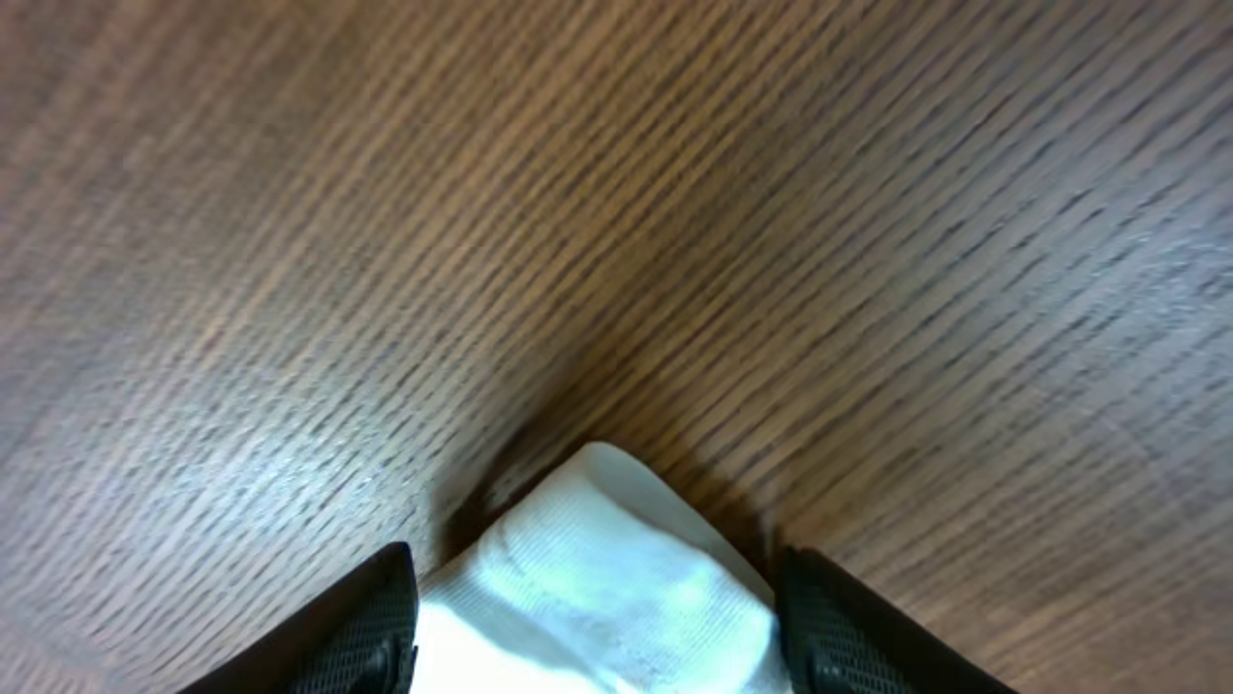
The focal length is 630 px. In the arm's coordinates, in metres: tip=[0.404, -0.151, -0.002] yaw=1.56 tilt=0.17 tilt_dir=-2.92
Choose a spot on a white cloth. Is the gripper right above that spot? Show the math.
White cloth: pixel (602, 598)
Spot straight below the gripper: (609, 574)
Offset right in the picture ≈ -0.001 m
Offset up in the picture ≈ -0.002 m
Picture right, in the arm's axes = (cos(yaw), sin(yaw)) = (cos(1.56), sin(1.56)) = (0.011, 1.000)
Picture up, in the arm's axes = (-sin(yaw), cos(yaw)) = (-1.000, 0.011)
Move = offset right · picture right + offset up · picture up = -0.001 · (0.011, 1.000) + (-0.002) · (-1.000, 0.011) = (0.002, -0.001) m
New position = tip + move = (0.404, -0.151) + (0.002, -0.001) = (0.406, -0.152) m
Distance to move = √(0.002² + (-0.001)²) = 0.002 m
Lined up (within 0.02 m)? 0.002 < 0.02, so yes
